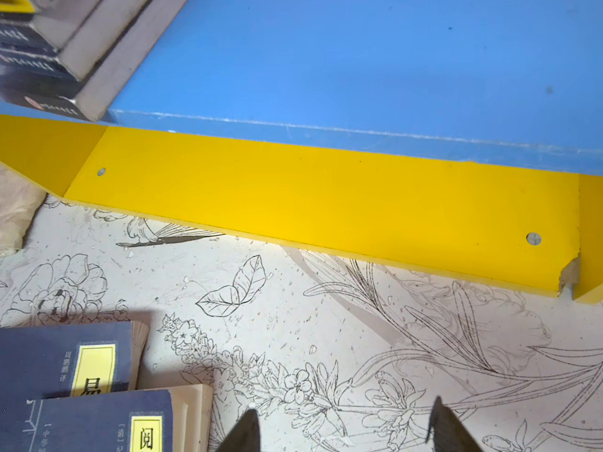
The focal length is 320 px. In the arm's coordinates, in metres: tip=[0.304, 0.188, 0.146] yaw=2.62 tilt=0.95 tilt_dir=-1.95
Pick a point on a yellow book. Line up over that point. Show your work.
Yellow book: at (5, 0)
Where the gripper would land: (381, 421)
Error right in the image: about -0.123 m
Error up in the image: about 0.142 m
Image right, in the arm's axes = (cos(yaw), sin(yaw)) = (cos(2.62), sin(2.62)) = (-0.867, 0.498)
Image up, in the arm's axes = (-sin(yaw), cos(yaw)) = (-0.498, -0.867)
Move = error right * image right + error up * image up = -0.123 * (-0.867, 0.498) + 0.142 * (-0.498, -0.867) = (0.036, -0.184) m
New position = tip + move = (0.304, 0.188) + (0.036, -0.184) = (0.340, 0.004) m
Length of the move = sqrt(0.036^2 + (-0.184)^2) = 0.187 m
Lined up already (within 0.02 m)? 0.187 >= 0.02, so no
